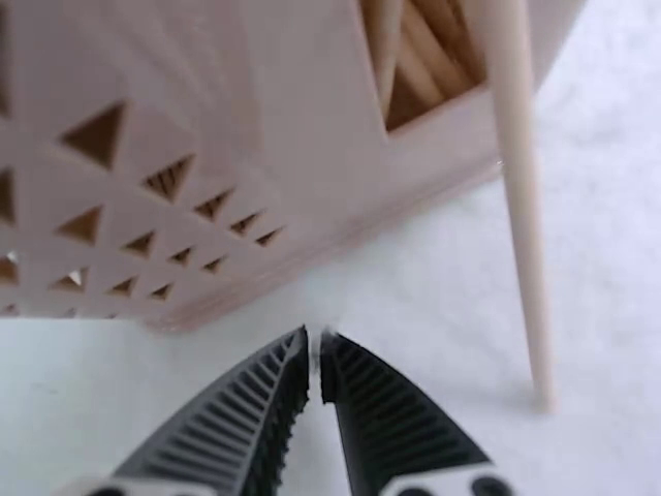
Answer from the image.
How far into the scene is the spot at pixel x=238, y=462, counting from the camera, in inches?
3.3 in.

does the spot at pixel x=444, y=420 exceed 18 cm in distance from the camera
No.

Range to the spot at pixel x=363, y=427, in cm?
Around 9.3 cm.

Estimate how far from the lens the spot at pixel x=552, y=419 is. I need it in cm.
Somewhere near 14.6 cm.

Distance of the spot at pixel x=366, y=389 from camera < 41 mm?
No.

